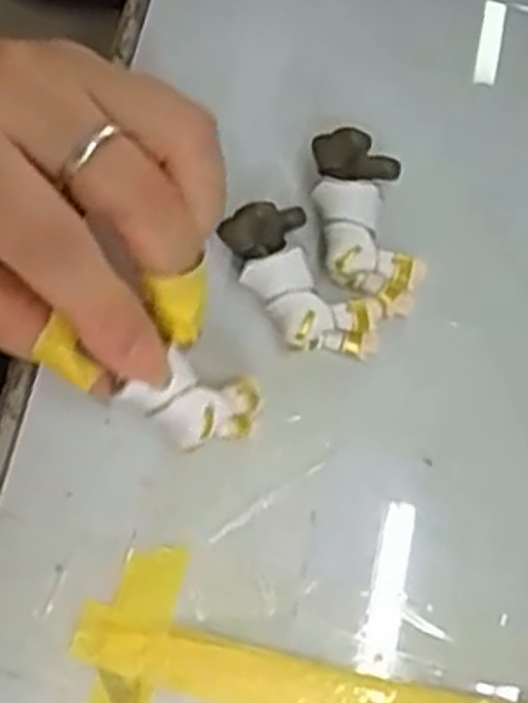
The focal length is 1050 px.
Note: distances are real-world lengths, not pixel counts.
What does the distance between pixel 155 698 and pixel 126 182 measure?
125mm

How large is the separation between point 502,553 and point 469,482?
2.0cm

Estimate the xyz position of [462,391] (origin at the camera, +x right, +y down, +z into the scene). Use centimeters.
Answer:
(5.5, 1.1, 28.9)

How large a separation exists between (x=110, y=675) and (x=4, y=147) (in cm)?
13.0

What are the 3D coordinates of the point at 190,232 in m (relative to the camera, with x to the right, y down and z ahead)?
(-0.017, -0.028, 0.249)

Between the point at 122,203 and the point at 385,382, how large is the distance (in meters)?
0.093

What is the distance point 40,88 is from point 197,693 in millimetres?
149

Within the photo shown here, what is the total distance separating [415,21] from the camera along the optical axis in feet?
1.068

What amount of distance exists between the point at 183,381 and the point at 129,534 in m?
0.045

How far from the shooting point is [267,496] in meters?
0.279

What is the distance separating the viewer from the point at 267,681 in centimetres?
26.3

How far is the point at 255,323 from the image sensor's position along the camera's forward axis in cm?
28.9

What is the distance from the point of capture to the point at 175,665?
0.263 metres

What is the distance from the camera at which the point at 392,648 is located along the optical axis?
0.270 m

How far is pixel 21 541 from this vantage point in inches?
10.69

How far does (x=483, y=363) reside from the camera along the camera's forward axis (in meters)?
0.290

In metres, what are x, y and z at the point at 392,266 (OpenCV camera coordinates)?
(0.035, -0.023, 0.281)

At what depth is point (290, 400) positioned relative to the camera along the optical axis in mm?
286
